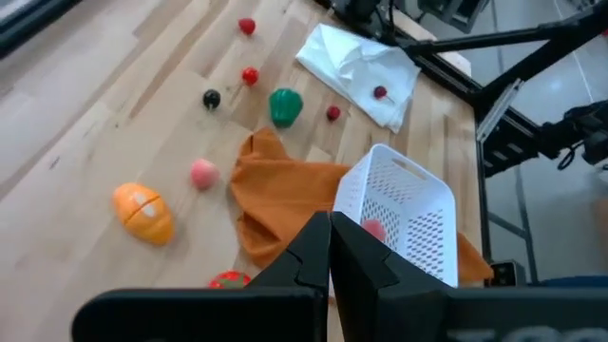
tool tip to the white basket at (x=391, y=193) along axis:
34 cm.
left or right the white basket at (x=391, y=193):
Right.
